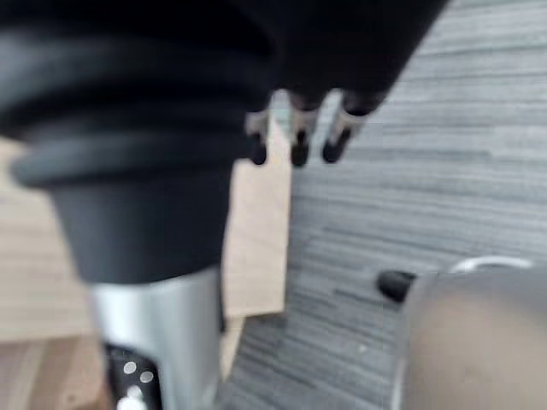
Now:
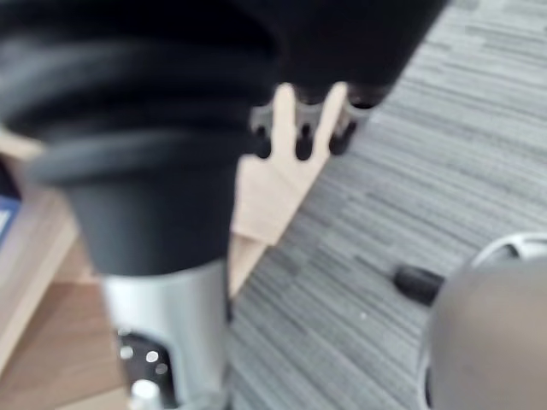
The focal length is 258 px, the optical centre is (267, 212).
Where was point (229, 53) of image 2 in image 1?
on the gripper
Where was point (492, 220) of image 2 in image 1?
[435, 220]
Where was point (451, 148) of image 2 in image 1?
[378, 169]
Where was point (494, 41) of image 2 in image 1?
hidden
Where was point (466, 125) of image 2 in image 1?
[382, 148]
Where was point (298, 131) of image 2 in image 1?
moved
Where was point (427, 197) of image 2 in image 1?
[375, 216]
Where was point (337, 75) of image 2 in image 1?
on the gripper
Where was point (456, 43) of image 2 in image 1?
hidden
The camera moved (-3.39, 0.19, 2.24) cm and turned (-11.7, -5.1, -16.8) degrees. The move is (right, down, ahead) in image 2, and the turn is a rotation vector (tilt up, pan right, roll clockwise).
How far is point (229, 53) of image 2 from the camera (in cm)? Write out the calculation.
In image 1: it moves with the camera, so can't triangulate
Depth by eye ≈ 4.9 cm
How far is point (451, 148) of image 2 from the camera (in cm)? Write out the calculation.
In image 1: (378, 169)
Lens distortion: small
With the camera's turn undone = (378, 169) rotated by (11.7, 5.1, 16.8) degrees = (429, 151)
Parallax in x = 429 - 451 = -22 px
Pixels from centre = 429 - 267 = 162 px
Depth = (focal length * move right - pixels from centre * move ahead) / parallax = (258 * (-3.39) - 162 * 2.24) / (-22) = (-874.62 - 362.88) / (-22) = -1237.5 / (-22) = 56.2 cm
